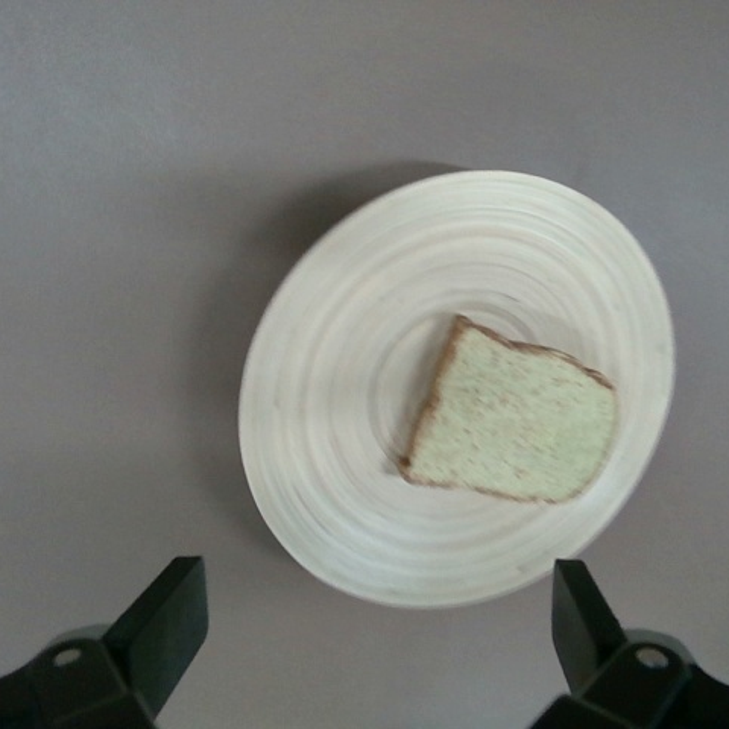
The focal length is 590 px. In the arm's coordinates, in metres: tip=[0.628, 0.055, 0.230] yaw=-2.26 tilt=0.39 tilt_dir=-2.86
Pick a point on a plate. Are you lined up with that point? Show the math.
Plate: pixel (337, 409)
Spot straight below the gripper: (287, 379)
Offset right in the image ≈ 0.032 m
Offset up in the image ≈ -0.029 m
Image right, in the arm's axes = (cos(yaw), sin(yaw)) = (cos(-2.26), sin(-2.26)) = (-0.636, -0.772)
Image up, in the arm's axes = (-sin(yaw), cos(yaw)) = (0.772, -0.636)
Move = offset right · image right + offset up · image up = 0.032 · (-0.636, -0.772) + (-0.029) · (0.772, -0.636) = (-0.043, -0.006) m
Goal = tip + move = (0.628, 0.055) + (-0.043, -0.006) = (0.585, 0.049) m
Distance to move = √((-0.043)² + (-0.006)²) = 0.043 m
Lined up (within 0.02 m)? 0.043 ≥ 0.02, so no
